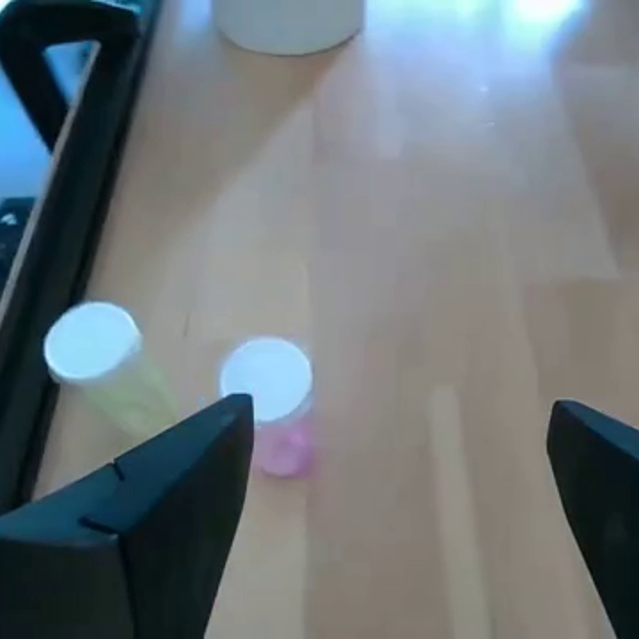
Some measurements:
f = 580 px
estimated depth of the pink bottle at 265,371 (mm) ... 166
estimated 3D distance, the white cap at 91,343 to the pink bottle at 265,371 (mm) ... 54
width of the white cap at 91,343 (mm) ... 27
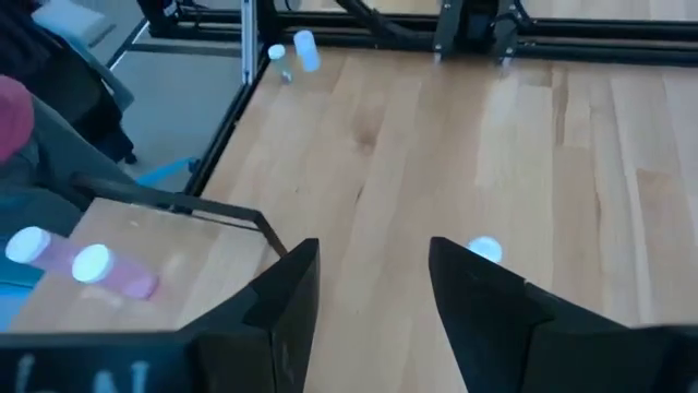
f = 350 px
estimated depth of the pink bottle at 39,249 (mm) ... 264
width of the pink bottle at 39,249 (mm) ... 23
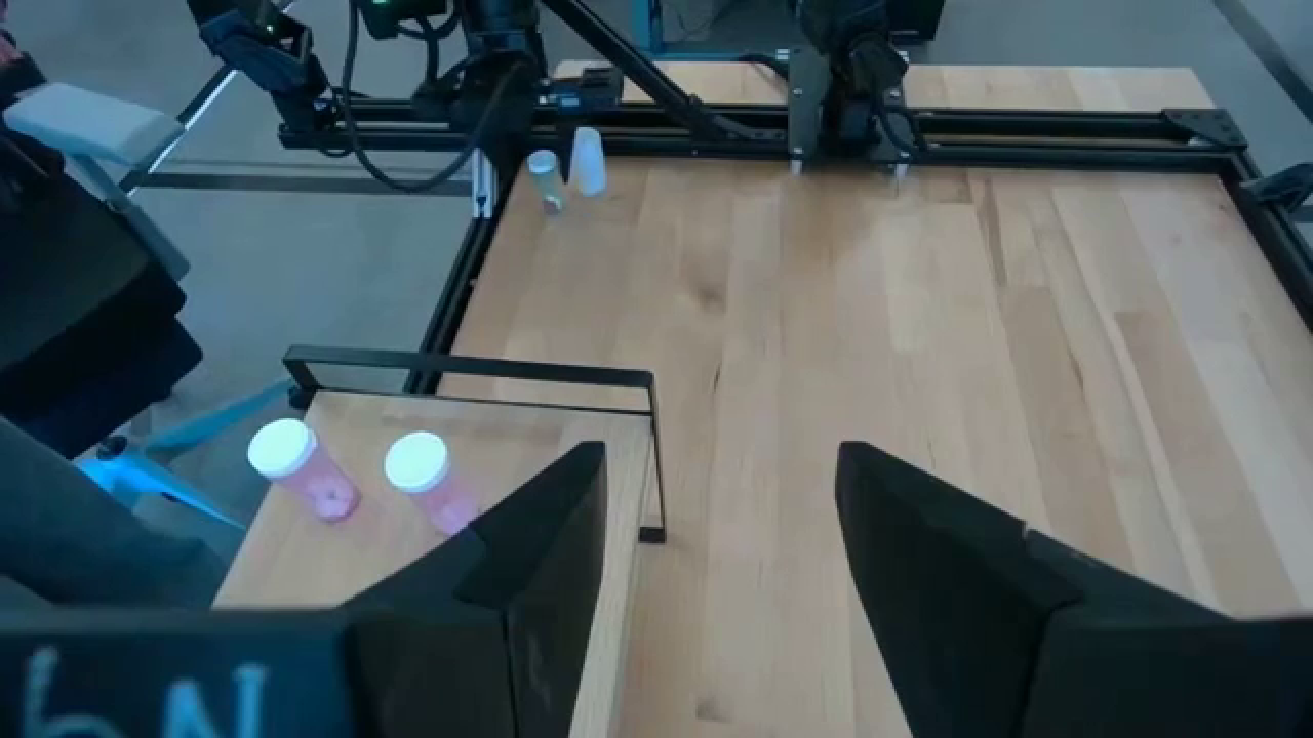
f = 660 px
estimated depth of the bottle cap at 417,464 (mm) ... 283
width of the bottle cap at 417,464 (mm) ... 28
